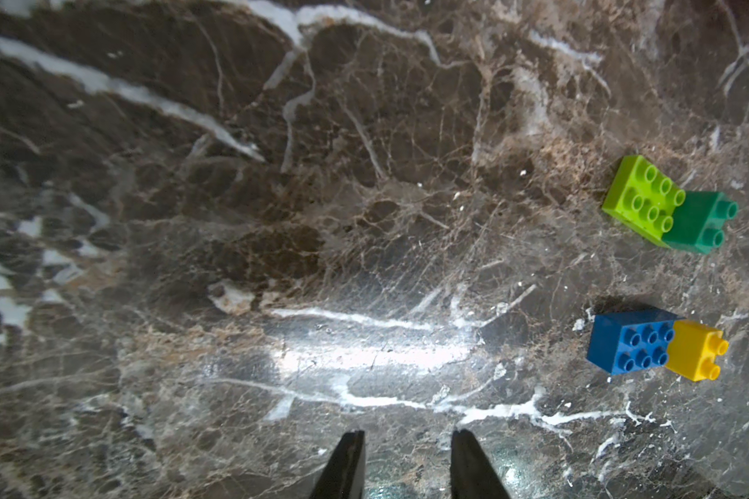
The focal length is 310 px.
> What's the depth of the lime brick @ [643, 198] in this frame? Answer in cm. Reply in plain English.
From the viewpoint of this photo, the lime brick @ [643, 198] is 17.9 cm away.
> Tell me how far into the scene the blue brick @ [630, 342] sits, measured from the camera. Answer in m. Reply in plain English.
The blue brick @ [630, 342] sits 0.187 m from the camera.
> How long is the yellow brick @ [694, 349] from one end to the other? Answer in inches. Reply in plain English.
The longest visible dimension of the yellow brick @ [694, 349] is 1.4 in.
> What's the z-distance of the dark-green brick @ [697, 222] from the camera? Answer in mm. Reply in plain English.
The camera sees the dark-green brick @ [697, 222] at a depth of 179 mm.
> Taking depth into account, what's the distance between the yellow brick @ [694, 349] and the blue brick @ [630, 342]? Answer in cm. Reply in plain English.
From the yellow brick @ [694, 349] to the blue brick @ [630, 342] it is 4.6 cm.
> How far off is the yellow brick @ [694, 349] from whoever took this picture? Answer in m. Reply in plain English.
The z-distance from the camera to the yellow brick @ [694, 349] is 0.194 m.
